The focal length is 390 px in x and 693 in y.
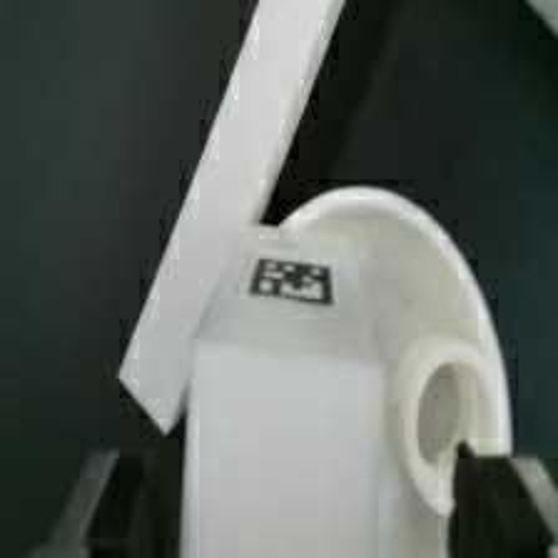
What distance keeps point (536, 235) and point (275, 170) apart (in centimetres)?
10.6

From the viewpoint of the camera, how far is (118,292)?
0.542ft

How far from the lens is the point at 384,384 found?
71 mm

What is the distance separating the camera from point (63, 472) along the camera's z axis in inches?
6.56

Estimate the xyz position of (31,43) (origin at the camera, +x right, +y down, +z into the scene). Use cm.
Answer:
(-10.6, -5.5, 16.6)

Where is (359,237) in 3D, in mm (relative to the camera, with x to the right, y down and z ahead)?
(28, -8, 145)

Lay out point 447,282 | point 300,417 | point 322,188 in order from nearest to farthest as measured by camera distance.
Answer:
point 300,417 < point 447,282 < point 322,188

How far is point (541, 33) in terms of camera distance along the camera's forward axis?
0.16 m

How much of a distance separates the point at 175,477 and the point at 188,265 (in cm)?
6.0

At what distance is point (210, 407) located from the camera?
0.232 ft

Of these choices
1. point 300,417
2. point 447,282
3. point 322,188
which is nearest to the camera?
point 300,417

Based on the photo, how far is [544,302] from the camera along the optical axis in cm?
15.7

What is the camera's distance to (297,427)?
70 mm

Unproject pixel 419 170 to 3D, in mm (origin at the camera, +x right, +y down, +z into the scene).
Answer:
(55, -24, 159)

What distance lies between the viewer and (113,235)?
0.542 feet

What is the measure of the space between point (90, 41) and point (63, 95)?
0.02 meters

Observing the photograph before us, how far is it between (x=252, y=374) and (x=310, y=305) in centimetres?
2.1

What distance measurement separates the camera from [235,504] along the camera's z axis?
2.80 inches

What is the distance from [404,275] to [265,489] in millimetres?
94

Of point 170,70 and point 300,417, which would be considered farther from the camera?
point 170,70

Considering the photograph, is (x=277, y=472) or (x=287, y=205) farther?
(x=287, y=205)

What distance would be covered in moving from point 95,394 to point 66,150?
0.06m

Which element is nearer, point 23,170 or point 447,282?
point 447,282
